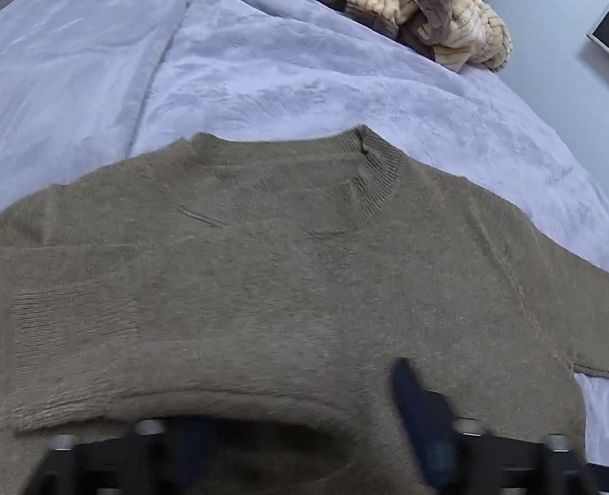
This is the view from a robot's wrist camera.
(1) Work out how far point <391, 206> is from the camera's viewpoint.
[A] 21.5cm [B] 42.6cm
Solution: A
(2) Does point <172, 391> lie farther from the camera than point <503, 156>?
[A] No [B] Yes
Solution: A
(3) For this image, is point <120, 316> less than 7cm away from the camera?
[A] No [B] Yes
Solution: A
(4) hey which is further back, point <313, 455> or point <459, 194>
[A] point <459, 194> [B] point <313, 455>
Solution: A
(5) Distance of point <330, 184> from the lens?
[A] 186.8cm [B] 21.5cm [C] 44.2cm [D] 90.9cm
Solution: B
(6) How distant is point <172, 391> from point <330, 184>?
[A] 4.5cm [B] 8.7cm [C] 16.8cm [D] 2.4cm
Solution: C
